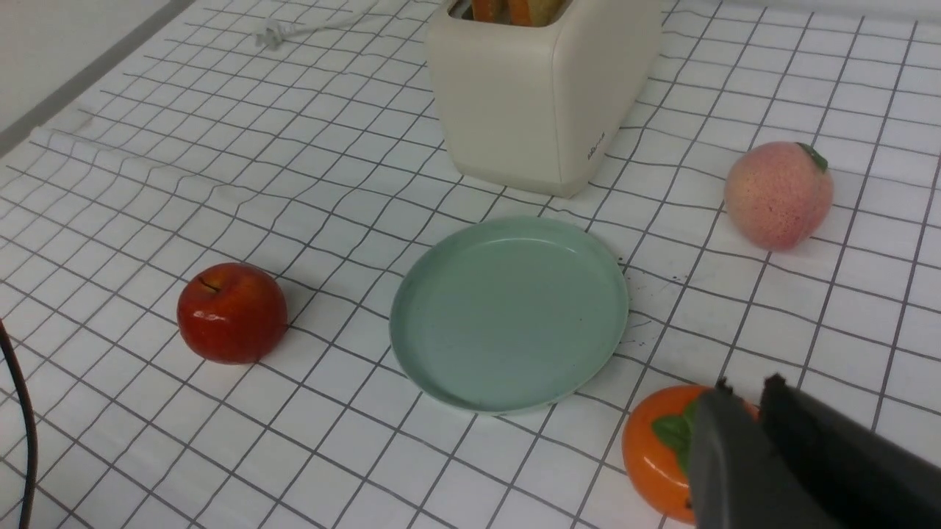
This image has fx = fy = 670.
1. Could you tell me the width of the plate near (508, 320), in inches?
7.3 in
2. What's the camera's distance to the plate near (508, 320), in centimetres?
52.5 cm
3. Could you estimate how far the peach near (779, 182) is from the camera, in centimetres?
46.6 cm
